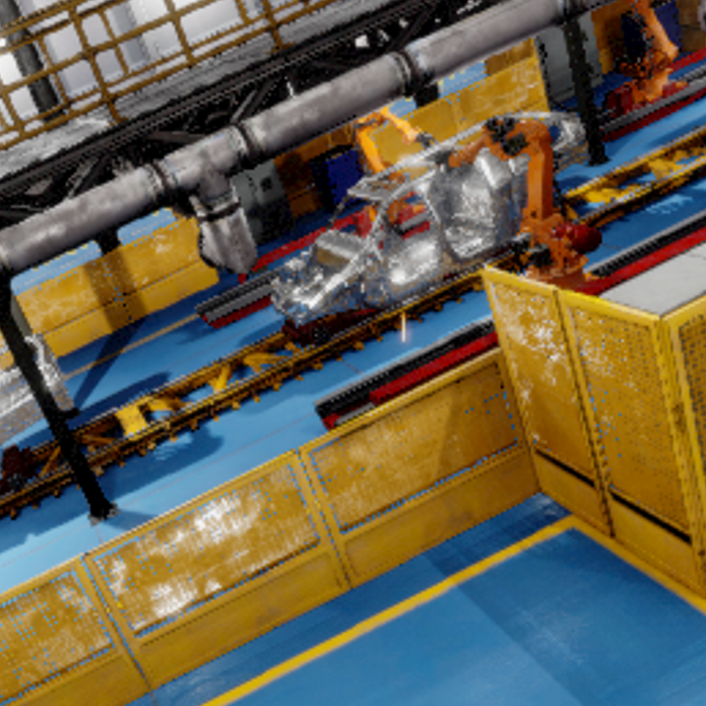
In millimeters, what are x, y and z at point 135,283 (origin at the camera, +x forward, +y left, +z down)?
(17393, 4510, -1379)

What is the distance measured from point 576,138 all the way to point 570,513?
6.74 meters

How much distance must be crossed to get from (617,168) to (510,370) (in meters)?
8.48

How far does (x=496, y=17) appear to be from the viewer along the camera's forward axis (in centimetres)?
1037

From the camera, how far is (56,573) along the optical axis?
21.9 ft

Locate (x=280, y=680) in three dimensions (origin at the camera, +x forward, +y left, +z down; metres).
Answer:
(7.06, 0.63, 2.71)

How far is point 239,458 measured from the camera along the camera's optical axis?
35.4 ft

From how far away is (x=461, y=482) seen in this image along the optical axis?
8098mm

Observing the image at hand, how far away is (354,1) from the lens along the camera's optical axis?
42.6ft

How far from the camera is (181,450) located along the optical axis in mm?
11477

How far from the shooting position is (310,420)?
11.2 metres

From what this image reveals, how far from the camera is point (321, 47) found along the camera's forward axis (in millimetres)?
10161

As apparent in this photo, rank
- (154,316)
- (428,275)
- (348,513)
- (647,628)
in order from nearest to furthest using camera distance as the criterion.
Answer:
(647,628) < (348,513) < (428,275) < (154,316)

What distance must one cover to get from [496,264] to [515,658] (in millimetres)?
7599

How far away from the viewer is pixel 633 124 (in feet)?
58.0

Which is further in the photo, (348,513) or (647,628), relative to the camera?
(348,513)

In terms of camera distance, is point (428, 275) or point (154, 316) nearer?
point (428, 275)

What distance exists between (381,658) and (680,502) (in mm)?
2473

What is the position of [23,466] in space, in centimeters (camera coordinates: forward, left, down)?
(1178, 475, 164)

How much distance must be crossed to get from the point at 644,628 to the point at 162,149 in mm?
8243

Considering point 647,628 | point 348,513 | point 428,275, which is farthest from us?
point 428,275

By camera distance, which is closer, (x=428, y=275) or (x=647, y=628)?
(x=647, y=628)

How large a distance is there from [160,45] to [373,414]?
28.0 m
